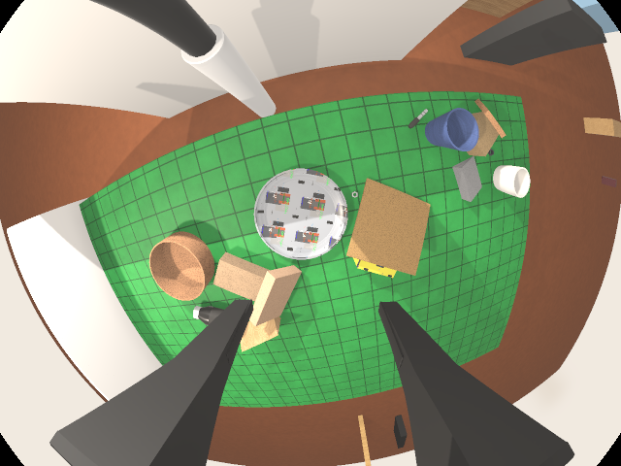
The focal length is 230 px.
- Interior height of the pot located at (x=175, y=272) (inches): 2
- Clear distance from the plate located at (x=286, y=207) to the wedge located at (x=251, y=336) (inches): 5
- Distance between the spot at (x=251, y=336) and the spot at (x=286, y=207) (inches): 12
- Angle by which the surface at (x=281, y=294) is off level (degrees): 52
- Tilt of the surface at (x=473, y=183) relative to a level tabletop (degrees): 27
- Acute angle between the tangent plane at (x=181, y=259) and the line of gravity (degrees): 90
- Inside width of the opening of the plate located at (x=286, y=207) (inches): 6
